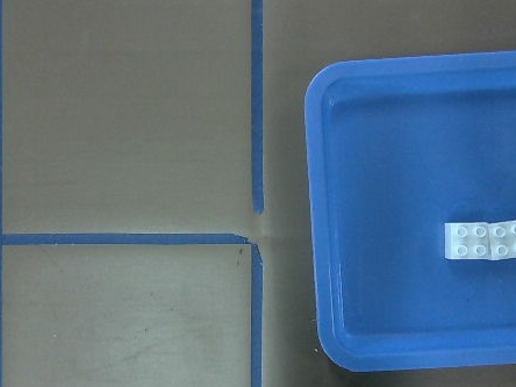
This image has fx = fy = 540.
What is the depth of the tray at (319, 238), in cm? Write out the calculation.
Actual span: about 26.4 cm
Edges: (472, 54), (489, 364)
Span in pixels = sqrt((489 - 472)^2 + (364 - 54)^2) = 310 px
Distance = focal length * actual span / span in pixels = 540 * 26.4 / 310 = 46.0 cm
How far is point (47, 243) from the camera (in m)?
0.495
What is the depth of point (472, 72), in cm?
46.3
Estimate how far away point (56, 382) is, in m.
0.496
